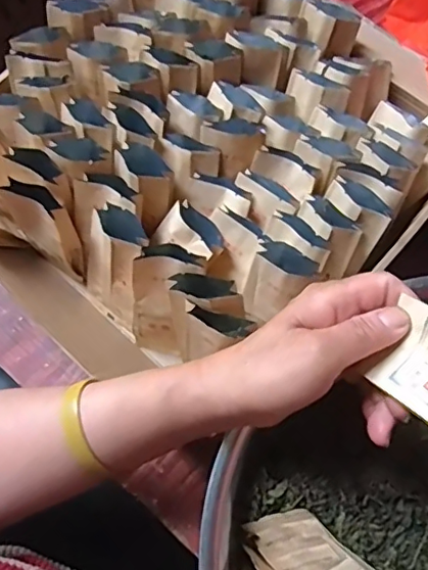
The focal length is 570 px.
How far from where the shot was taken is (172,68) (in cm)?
43.0

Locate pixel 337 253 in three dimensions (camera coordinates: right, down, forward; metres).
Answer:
(0.087, -0.023, 0.399)

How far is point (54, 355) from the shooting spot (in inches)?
18.98

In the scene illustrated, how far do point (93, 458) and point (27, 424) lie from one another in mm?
45

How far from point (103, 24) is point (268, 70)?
138 mm

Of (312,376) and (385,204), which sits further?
(385,204)

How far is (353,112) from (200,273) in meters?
0.182

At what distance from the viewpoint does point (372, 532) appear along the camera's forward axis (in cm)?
38.1

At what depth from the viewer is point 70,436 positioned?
1.128 ft

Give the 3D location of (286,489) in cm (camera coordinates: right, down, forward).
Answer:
(4.8, 13.2, 38.0)

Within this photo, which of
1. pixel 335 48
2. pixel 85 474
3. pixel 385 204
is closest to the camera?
pixel 85 474

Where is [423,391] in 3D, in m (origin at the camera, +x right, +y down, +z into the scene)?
(0.106, 0.053, 0.290)

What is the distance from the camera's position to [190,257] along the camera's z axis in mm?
399

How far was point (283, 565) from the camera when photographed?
376 millimetres

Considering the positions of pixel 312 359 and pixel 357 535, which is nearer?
pixel 312 359

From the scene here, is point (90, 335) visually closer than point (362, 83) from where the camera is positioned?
No

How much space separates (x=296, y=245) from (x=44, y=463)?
0.214 m

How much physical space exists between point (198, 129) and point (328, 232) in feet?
0.415

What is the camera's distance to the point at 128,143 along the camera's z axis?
0.418 meters

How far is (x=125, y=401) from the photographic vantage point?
33.3 cm

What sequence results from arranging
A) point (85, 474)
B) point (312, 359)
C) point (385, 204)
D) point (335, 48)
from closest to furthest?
point (312, 359) → point (85, 474) → point (385, 204) → point (335, 48)

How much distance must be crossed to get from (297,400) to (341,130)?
8.70 inches

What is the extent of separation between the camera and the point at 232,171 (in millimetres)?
434
